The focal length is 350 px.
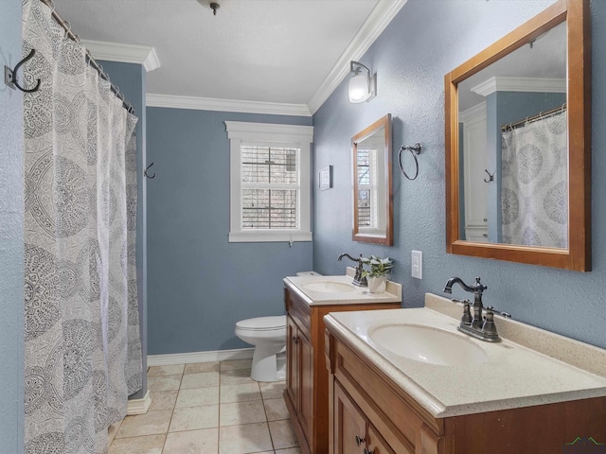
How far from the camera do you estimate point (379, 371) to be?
3.05ft

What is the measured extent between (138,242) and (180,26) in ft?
4.58

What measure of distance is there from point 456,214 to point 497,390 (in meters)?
0.75

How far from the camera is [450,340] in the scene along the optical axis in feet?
3.92

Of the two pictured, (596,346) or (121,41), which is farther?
(121,41)

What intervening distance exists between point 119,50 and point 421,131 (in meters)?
2.01

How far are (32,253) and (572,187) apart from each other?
1.66m

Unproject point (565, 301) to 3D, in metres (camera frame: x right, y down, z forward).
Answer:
(0.71, 0.20, 0.95)

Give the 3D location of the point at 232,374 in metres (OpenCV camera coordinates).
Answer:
(-0.60, 1.26, 3.01)

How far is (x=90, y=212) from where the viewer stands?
159cm

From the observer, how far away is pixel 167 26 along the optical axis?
209cm

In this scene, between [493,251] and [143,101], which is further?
[143,101]

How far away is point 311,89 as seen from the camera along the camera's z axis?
306 centimetres

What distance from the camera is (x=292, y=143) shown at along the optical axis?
3.50 meters

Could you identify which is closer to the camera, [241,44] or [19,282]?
[19,282]

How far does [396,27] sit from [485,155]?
99cm

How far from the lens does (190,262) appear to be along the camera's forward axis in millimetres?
3254

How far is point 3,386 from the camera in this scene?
952 mm

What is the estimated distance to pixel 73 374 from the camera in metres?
1.42

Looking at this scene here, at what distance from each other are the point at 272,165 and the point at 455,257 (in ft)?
7.96

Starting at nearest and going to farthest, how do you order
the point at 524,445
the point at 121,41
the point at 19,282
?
the point at 524,445 → the point at 19,282 → the point at 121,41

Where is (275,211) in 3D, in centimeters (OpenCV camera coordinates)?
(-28, -16, 352)

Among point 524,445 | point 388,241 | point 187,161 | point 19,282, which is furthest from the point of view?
point 187,161
